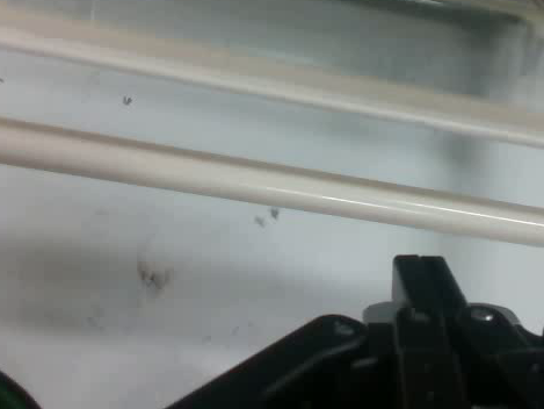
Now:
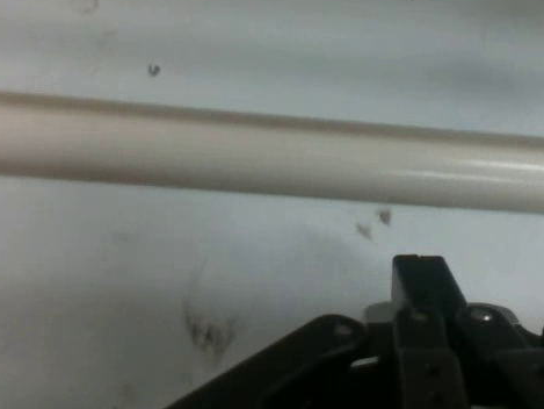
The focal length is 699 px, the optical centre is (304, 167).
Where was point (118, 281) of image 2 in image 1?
[96, 240]
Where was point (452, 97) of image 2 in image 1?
[331, 136]
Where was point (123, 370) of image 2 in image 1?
[96, 295]
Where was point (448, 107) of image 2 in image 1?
[327, 143]
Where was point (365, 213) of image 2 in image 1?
[262, 210]
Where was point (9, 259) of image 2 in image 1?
[24, 220]
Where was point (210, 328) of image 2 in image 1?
[154, 274]
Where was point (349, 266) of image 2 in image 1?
[248, 243]
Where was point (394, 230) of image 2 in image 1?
[280, 223]
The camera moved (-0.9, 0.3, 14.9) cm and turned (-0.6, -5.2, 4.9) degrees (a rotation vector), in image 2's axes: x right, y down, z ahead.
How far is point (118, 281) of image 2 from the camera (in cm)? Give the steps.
In image 1: (96, 240)
Lens distortion: small
With the camera's turn undone = (96, 240) rotated by (0.6, 5.2, -4.9) degrees = (170, 246)
Shift in x = 170 - 118 = 52 px
Pixels from centre = 170 - 304 = -134 px
Depth = (focal length × move right - pixels from centre × move ahead) / shift = (699 × (-0.9) - (-134) × 14.9) / 52 = (-629.1 - (-1996.6)) / 52 = 1367.5 / 52 = 26.3 cm
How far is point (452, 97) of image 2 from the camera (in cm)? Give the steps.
In image 1: (331, 136)
Lens distortion: small
With the camera's turn undone = (331, 136) rotated by (0.6, 5.2, -4.9) degrees = (392, 123)
Shift in x = 392 - 452 = -60 px
Pixels from centre = 392 - 304 = 88 px
Depth = (focal length × move right - pixels from centre × move ahead) / shift = (699 × (-0.9) - 88 × 14.9) / (-60) = (-629.1 - 1311.2) / (-60) = -1940.3 / (-60) = 32.3 cm
